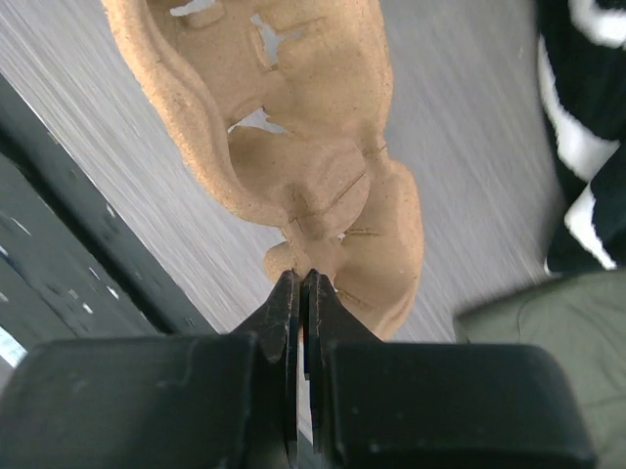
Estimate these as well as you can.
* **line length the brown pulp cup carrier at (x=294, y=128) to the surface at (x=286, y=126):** 0.4 cm
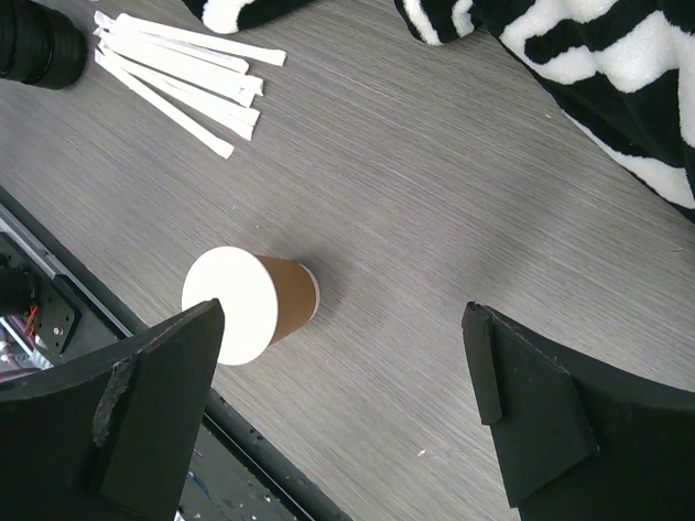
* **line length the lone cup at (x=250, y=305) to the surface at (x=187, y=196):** 20.3 cm
